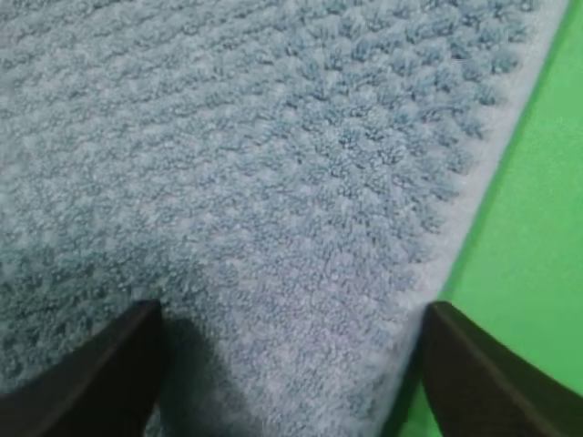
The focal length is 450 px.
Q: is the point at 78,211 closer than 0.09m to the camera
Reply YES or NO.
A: NO
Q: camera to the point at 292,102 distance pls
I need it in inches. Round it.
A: 5in, roughly.
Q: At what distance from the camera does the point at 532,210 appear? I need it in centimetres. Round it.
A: It's roughly 12cm from the lens.
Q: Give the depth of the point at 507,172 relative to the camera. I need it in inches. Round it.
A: About 5in.
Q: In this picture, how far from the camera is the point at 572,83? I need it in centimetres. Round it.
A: It's about 12cm away.
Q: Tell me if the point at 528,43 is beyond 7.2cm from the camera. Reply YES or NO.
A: YES
